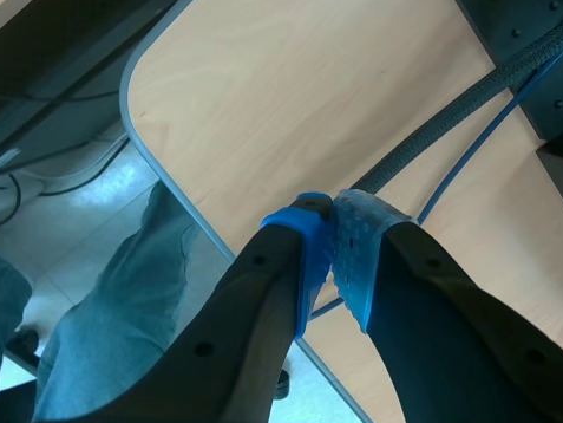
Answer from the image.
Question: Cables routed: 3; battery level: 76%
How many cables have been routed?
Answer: 3 cables

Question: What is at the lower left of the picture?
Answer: It is a person's leg in blue-green trousers.

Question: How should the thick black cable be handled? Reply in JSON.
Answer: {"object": "thick black cable", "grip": "gently around its sleeve", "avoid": "sharp bends or hard pulling"}

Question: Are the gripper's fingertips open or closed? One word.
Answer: Closed

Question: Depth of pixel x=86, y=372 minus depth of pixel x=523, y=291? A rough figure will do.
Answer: 22 centimetres.

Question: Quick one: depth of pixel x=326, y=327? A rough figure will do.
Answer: 37 centimetres.

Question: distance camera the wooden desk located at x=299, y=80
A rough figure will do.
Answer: 33 centimetres.

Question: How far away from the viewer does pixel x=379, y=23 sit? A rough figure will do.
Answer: 32 centimetres.

